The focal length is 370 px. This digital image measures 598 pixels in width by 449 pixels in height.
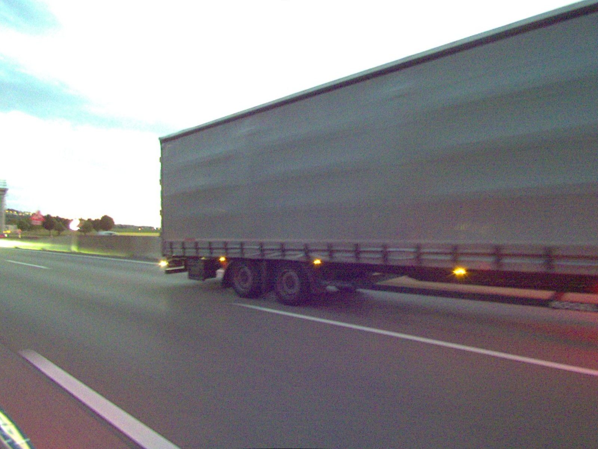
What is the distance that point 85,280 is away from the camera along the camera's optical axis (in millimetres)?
11195

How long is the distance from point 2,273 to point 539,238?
637 inches

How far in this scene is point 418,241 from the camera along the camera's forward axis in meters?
5.52

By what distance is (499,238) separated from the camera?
16.0ft

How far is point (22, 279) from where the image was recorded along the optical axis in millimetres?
11460

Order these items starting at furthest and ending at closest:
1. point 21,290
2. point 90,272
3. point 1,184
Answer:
point 1,184 → point 90,272 → point 21,290

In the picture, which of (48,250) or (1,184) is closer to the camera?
(48,250)

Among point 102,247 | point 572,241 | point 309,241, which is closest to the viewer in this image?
point 572,241

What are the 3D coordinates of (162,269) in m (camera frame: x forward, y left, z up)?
(10.34, 3.82, -1.22)

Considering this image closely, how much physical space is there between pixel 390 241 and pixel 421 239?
0.48 m

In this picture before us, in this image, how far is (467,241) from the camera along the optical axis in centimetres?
510

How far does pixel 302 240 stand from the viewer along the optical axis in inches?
270

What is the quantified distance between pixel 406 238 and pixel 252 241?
3.30 meters

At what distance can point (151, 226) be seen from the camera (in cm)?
1024

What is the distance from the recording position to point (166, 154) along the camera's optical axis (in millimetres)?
9781

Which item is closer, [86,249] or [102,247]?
[102,247]

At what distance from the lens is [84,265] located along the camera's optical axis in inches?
645

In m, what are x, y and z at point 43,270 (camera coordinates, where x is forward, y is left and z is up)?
(14.30, 10.00, -1.75)

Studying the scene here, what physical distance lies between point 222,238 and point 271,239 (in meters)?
1.50

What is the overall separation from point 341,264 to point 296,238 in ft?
3.40

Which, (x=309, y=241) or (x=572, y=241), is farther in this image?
(x=309, y=241)

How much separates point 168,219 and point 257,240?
132 inches

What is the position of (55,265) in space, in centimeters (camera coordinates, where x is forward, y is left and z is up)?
(1637, 1089, -179)
